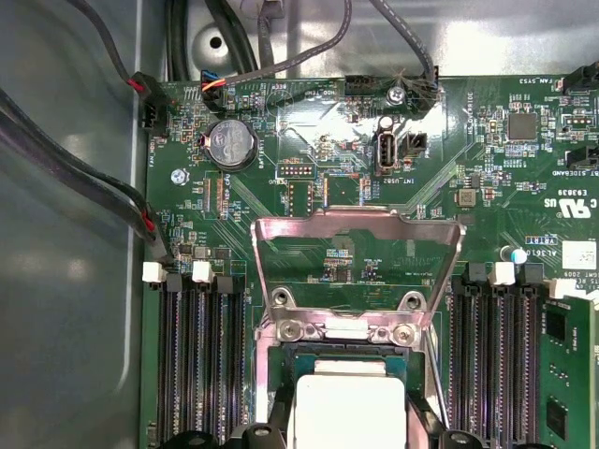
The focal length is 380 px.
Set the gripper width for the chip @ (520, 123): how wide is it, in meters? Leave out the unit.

0.011

